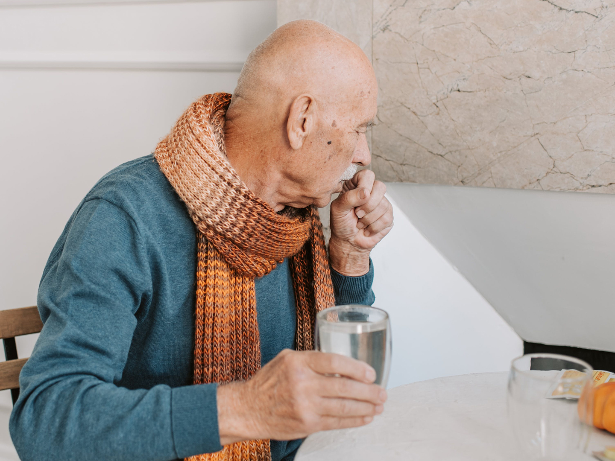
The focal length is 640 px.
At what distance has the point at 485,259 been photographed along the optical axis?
178 centimetres

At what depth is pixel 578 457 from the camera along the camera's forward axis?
797 mm

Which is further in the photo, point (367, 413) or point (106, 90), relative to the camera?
point (106, 90)

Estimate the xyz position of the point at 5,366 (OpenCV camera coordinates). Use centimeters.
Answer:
(-66, 30, 141)

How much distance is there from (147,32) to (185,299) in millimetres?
1018

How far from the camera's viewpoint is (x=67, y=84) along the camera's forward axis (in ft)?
6.82

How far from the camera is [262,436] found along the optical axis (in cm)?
90

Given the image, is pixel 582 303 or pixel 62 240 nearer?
pixel 62 240

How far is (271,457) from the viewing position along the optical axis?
1.35 meters

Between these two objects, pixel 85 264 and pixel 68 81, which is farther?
pixel 68 81

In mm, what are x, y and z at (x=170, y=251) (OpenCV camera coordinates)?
(-257, 40, 1210)

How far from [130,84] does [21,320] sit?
86cm

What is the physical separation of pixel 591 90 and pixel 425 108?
1.21 feet

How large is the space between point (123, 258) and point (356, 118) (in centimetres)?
50

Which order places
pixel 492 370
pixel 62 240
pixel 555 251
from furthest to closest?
1. pixel 492 370
2. pixel 555 251
3. pixel 62 240

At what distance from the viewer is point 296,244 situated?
4.30 ft

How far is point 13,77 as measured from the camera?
215cm

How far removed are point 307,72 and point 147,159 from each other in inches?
14.6

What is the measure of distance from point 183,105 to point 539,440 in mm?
1472

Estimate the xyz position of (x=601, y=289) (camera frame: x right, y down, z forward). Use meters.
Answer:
(0.77, 0.15, 1.68)

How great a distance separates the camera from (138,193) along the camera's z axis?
1.18 metres

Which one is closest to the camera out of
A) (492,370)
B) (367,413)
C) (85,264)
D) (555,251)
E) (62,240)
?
(367,413)

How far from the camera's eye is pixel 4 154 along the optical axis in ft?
7.35
